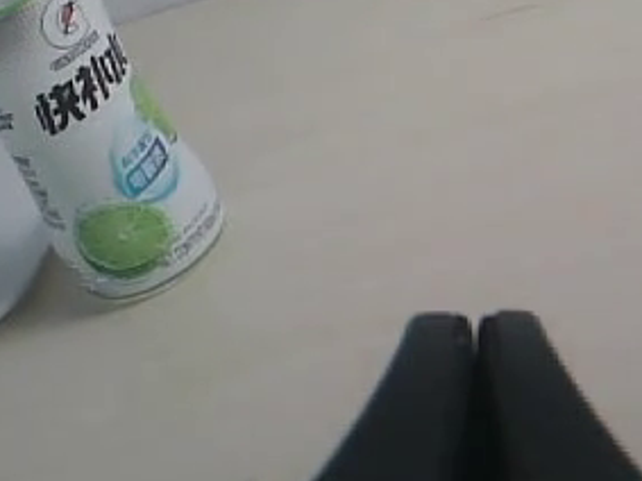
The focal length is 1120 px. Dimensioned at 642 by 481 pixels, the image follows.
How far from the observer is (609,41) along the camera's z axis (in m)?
0.505

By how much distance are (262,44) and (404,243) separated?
0.738ft

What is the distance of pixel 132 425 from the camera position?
0.443 m

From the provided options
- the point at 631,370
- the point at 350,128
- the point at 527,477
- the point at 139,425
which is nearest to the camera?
the point at 527,477

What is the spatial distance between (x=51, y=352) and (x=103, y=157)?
0.088 meters

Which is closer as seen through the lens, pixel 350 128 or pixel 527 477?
pixel 527 477

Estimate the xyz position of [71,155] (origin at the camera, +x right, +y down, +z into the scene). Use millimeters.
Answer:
(-98, -35, 462)

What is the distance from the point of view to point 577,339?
38.1cm

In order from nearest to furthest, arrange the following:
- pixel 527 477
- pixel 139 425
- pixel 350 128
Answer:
pixel 527 477, pixel 139 425, pixel 350 128

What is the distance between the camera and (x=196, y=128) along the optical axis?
59.6 cm

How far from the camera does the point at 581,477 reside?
3.21 inches

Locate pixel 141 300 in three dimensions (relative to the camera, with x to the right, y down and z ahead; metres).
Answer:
(-0.075, 0.024, 0.499)

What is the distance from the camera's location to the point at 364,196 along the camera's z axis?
49.1 cm

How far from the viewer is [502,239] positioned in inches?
17.11

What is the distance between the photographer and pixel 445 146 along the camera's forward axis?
0.496m

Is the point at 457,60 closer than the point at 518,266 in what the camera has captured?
No

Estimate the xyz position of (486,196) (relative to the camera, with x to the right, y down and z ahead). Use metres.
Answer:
(0.068, -0.017, 0.457)

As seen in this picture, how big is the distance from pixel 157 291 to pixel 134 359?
0.039m

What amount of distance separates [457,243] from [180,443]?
0.410 feet

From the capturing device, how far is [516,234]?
432mm

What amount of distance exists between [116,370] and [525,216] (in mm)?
173

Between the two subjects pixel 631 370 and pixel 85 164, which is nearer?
pixel 631 370

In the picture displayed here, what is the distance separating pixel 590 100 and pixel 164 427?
219 millimetres
